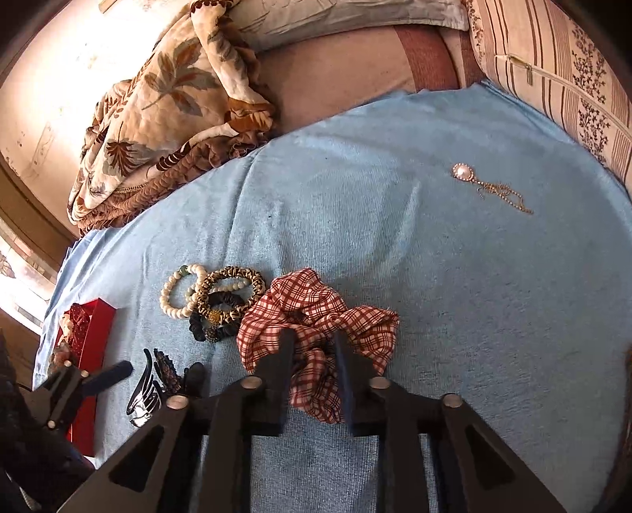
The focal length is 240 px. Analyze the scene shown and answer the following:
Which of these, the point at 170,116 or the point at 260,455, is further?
the point at 170,116

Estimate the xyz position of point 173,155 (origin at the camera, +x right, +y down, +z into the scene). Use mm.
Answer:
(-254, -209, 355)

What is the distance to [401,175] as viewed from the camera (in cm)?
19.4

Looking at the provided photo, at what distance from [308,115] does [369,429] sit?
41.7 cm

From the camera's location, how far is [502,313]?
0.109 meters

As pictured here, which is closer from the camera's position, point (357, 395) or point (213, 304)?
point (357, 395)

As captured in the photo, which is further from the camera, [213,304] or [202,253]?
[202,253]

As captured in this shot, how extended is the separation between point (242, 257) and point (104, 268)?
401 millimetres

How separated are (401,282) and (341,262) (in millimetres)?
45

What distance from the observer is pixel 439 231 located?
0.152 metres

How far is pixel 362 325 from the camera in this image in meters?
0.115

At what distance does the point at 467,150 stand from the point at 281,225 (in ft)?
0.654

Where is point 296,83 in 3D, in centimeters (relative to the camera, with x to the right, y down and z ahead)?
(-2.5, -30.0, 30.7)

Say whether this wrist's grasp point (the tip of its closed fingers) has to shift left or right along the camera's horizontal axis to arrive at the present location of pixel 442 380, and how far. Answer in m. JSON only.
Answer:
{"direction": "right", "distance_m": 0.069}

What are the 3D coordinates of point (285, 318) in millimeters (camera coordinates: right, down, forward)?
(-14, 26, 127)

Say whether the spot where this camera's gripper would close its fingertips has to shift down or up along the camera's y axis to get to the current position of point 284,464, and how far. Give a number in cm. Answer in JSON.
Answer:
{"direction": "down", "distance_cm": 7.7}

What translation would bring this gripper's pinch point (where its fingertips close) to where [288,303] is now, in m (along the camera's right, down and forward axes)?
(-0.014, -0.018, 0.000)

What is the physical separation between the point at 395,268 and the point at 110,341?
14.13 inches

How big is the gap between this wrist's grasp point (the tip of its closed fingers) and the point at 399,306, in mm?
55

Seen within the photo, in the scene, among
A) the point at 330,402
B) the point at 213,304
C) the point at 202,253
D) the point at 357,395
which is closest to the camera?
the point at 357,395

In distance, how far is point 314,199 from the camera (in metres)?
0.219

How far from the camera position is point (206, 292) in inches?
7.44

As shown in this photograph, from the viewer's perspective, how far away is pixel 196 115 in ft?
1.027

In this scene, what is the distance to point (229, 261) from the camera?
0.712 feet

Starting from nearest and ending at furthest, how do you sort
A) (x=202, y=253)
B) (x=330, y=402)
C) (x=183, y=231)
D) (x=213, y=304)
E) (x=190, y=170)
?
(x=330, y=402), (x=213, y=304), (x=202, y=253), (x=183, y=231), (x=190, y=170)

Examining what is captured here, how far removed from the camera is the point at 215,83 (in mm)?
279

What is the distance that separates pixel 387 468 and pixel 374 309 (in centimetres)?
8.2
